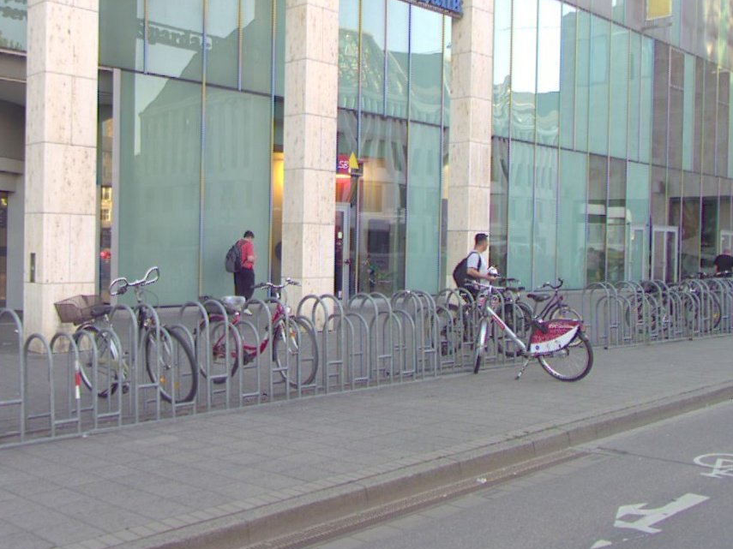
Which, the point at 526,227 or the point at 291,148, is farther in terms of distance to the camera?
the point at 526,227

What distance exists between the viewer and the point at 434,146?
23353 mm

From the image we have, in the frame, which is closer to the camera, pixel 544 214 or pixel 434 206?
pixel 434 206

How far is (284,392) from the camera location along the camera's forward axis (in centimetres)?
871

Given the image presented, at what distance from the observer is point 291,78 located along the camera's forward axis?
48.5ft

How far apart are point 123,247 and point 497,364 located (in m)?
7.62

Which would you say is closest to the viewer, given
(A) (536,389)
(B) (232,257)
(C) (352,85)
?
(A) (536,389)

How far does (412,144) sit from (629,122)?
12.7 metres

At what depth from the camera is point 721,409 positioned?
891 centimetres

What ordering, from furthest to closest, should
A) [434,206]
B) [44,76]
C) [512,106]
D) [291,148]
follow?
[512,106] → [434,206] → [291,148] → [44,76]

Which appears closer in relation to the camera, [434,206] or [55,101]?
[55,101]

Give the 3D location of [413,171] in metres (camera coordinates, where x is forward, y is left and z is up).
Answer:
(22.63, -1.12, 2.57)

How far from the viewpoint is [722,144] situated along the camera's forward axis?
149 feet

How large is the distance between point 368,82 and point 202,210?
6.14m

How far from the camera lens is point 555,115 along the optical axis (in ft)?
93.1

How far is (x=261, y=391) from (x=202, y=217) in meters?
9.10

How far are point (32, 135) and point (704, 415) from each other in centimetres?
833

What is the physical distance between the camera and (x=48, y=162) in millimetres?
10703

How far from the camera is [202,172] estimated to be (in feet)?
55.8

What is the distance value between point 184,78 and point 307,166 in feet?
12.4

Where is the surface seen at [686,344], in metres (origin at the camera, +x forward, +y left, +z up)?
(14.21, -4.70, -1.01)

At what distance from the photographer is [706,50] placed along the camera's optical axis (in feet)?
123

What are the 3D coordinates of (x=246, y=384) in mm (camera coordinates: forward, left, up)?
(8443, 1201, -1051)
